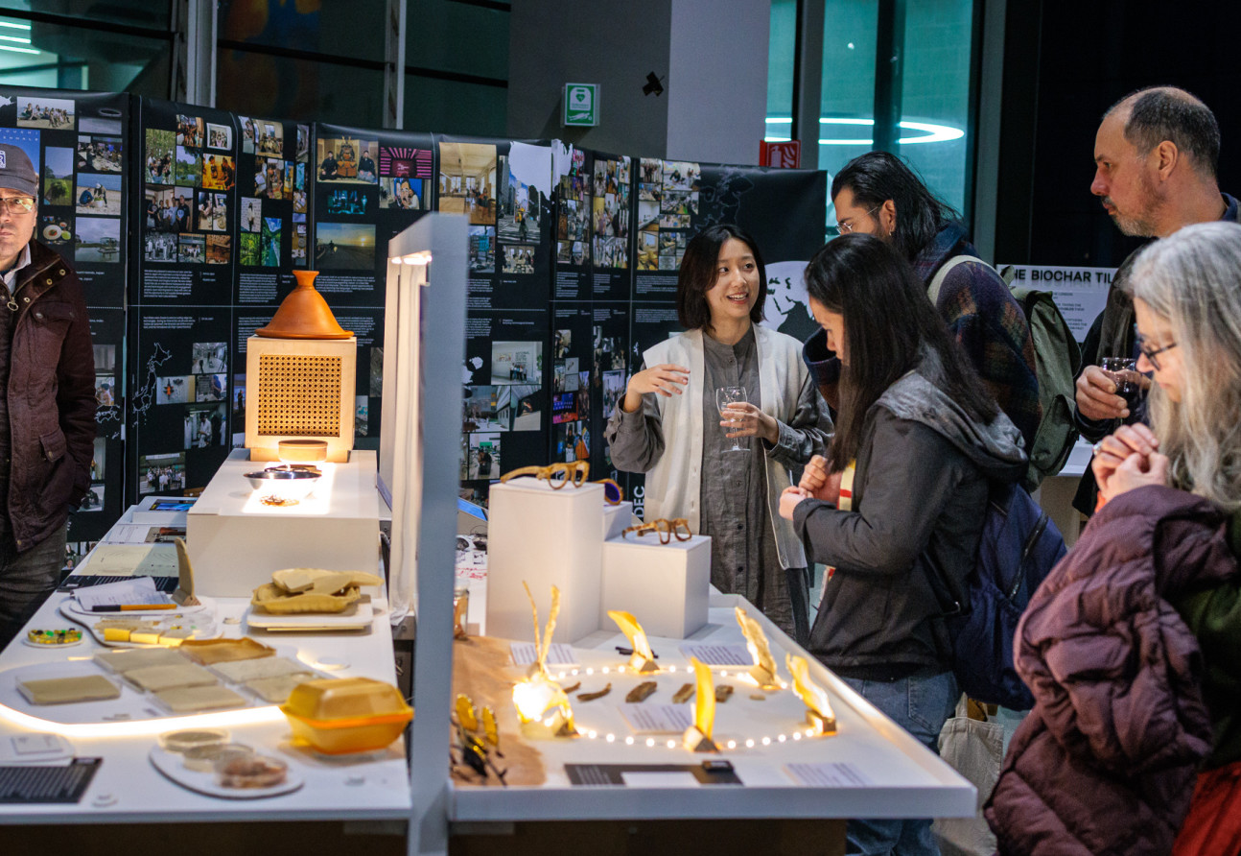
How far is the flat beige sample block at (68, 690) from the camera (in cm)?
186.7
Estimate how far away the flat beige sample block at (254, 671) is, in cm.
201.0
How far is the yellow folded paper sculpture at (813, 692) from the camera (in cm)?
183.5
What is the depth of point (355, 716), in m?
1.698
